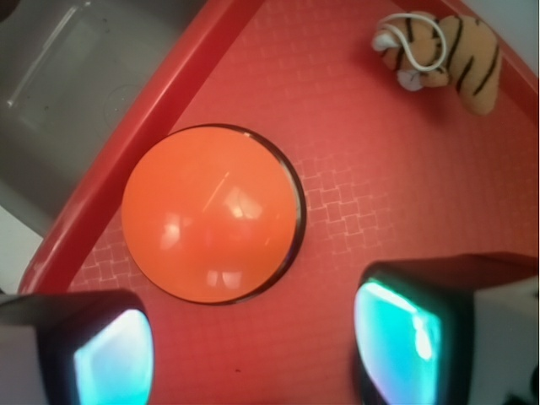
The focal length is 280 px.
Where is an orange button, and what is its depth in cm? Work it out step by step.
Position in the image: (212, 212)
Opposite edges: (213, 124), (213, 304)
Size in pixels = 304 - 124 = 180 px
Real size ~ 7.0 cm
Depth = focal length * real size / size in pixels = 280 * 7.0 / 180 = 10.9 cm
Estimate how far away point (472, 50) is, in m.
0.107
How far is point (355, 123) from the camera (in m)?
0.140
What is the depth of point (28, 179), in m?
0.167
